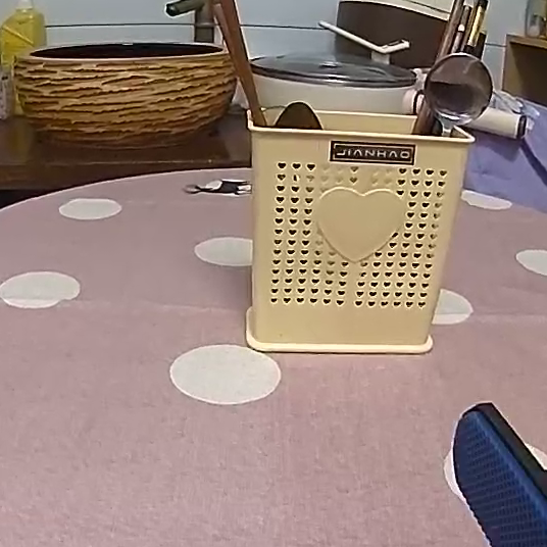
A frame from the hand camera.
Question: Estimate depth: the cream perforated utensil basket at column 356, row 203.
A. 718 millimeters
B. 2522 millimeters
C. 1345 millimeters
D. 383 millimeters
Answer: D

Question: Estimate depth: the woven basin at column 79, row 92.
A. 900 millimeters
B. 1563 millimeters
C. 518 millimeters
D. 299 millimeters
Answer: A

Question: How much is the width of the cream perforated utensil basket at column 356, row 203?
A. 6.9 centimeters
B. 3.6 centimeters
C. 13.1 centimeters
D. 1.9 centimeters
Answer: C

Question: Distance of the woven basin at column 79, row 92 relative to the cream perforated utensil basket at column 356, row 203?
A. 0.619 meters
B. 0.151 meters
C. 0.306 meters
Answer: A

